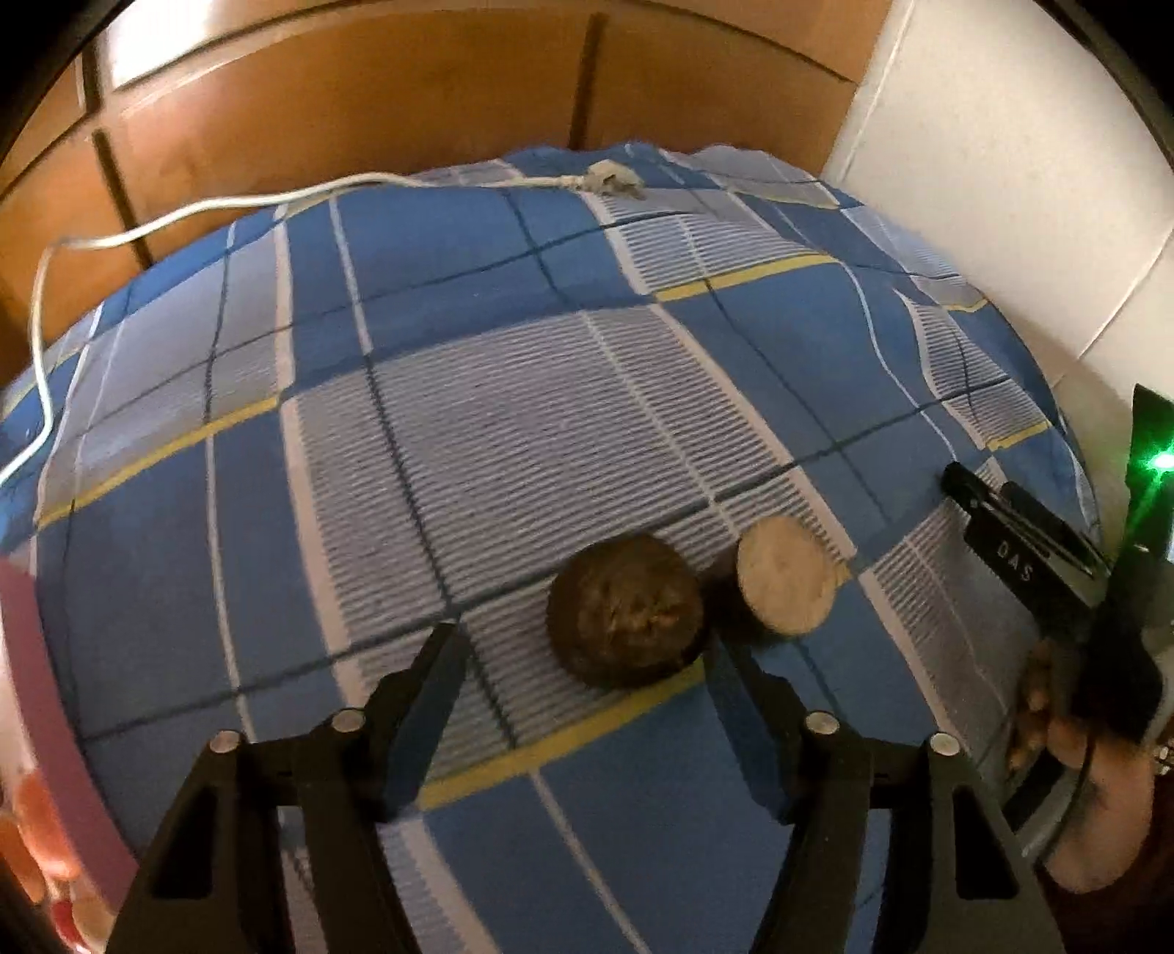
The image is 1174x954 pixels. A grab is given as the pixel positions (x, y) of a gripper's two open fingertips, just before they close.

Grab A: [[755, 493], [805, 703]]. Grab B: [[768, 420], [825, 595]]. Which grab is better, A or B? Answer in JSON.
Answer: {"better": "A", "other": "slips"}

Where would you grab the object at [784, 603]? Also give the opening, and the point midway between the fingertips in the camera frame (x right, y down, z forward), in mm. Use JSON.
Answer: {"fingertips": [[694, 489], [721, 720]], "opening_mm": 75, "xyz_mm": [38, 26, 131]}

